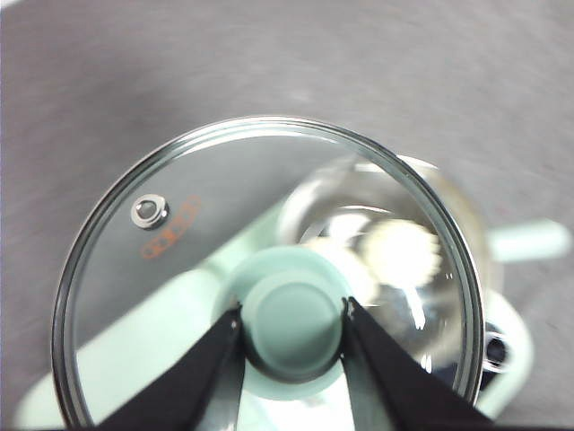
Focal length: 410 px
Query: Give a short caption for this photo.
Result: Gripper at a glass lid's knob
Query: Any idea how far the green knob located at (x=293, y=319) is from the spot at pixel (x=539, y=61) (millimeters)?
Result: 576 millimeters
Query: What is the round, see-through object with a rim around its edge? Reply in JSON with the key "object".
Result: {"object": "glass lid"}
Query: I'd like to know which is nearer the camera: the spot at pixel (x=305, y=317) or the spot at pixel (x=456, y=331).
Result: The spot at pixel (x=305, y=317)
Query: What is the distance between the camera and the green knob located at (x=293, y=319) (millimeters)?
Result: 107 millimeters
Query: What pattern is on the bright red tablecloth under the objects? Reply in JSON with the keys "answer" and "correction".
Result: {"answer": null, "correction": "The surface under the objects is grey, not bright red, and no tablecloth pattern can be seen."}
